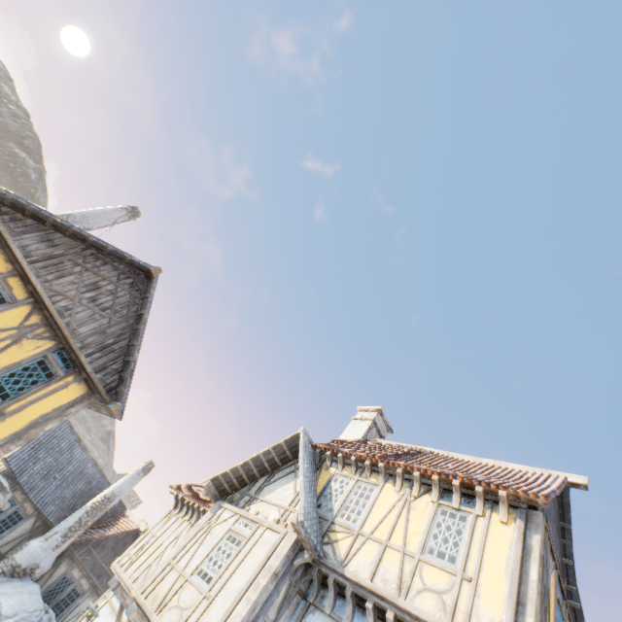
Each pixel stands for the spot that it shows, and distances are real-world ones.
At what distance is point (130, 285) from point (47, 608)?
1629 cm

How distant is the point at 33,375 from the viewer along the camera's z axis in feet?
27.4

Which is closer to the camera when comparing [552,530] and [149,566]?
[552,530]

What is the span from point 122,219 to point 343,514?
15683 mm

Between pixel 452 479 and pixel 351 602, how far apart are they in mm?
3565

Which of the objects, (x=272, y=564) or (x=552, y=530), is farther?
(x=552, y=530)

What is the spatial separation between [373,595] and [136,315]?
9.80 m

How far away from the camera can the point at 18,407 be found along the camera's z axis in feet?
26.5

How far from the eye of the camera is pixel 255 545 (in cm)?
808

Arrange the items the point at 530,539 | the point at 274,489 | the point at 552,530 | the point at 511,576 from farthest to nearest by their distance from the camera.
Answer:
the point at 274,489 → the point at 552,530 → the point at 530,539 → the point at 511,576

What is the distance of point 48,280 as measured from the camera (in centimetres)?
862

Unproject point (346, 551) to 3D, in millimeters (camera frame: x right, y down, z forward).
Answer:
(855, 5795, 7492)

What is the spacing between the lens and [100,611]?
35.1 feet

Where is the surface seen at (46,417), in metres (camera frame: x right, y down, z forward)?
(-7.17, 2.88, 8.41)

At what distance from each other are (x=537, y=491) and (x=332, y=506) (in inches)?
200

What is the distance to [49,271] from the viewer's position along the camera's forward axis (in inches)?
341

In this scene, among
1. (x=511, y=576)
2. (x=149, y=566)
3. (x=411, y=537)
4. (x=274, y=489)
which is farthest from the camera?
(x=149, y=566)

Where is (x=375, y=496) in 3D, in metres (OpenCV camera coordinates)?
(1.79, 5.13, 8.62)

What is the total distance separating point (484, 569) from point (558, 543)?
13.1 ft

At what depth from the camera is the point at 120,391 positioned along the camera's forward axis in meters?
9.29

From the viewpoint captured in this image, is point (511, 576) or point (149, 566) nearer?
point (511, 576)

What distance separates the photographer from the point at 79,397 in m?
8.98

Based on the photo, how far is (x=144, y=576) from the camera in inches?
410
